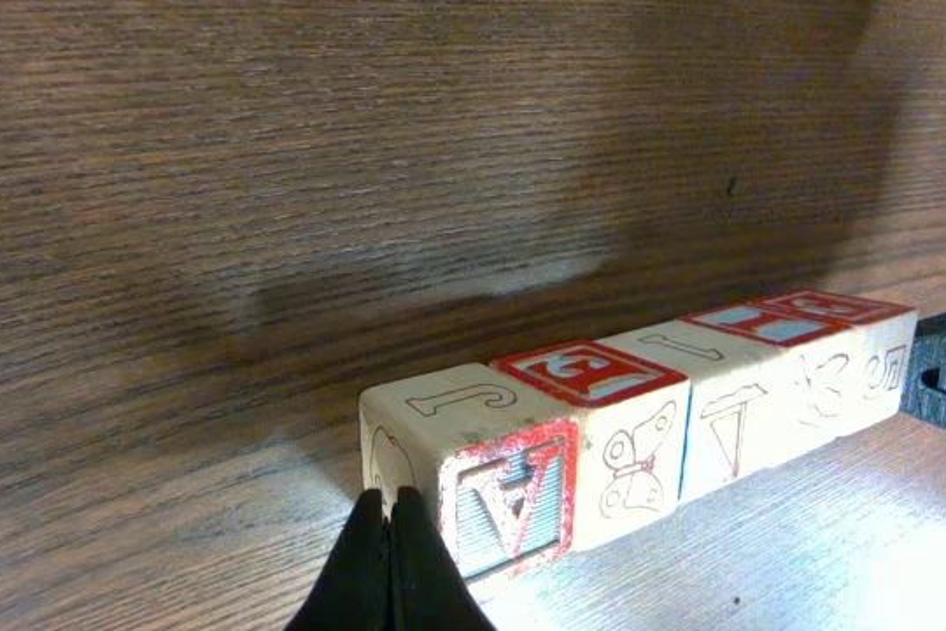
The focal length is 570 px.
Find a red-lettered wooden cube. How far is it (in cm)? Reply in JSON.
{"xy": [626, 395], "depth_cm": 10.6}
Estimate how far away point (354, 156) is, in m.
0.103
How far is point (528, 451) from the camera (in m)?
0.094
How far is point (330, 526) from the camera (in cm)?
11.7
